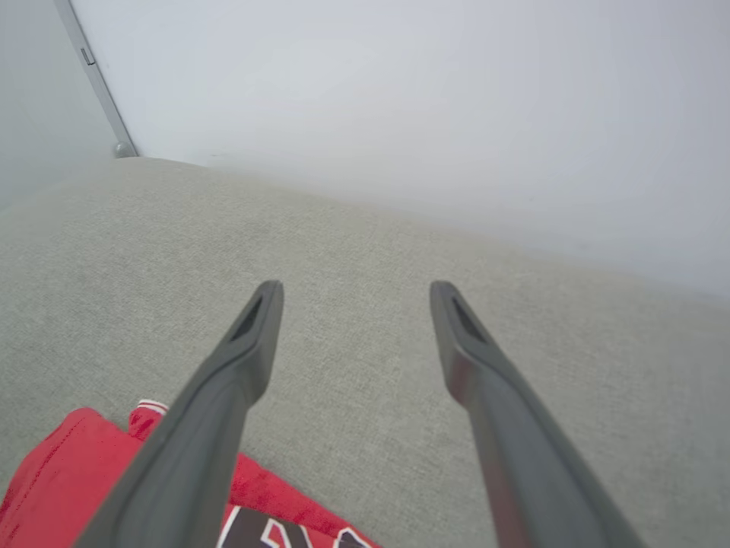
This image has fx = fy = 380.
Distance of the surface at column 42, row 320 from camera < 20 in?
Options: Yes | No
Yes
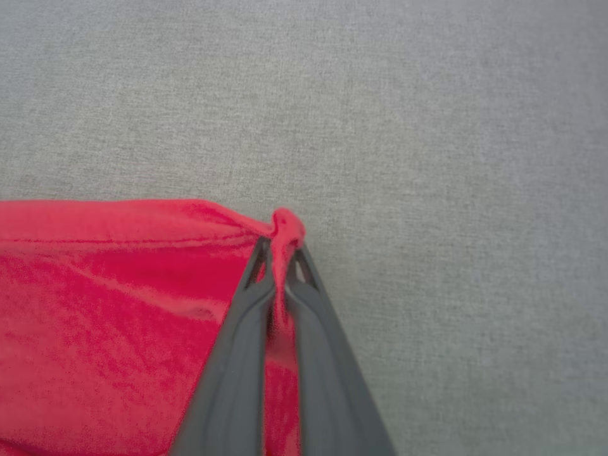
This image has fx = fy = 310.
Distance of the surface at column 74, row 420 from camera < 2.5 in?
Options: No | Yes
No
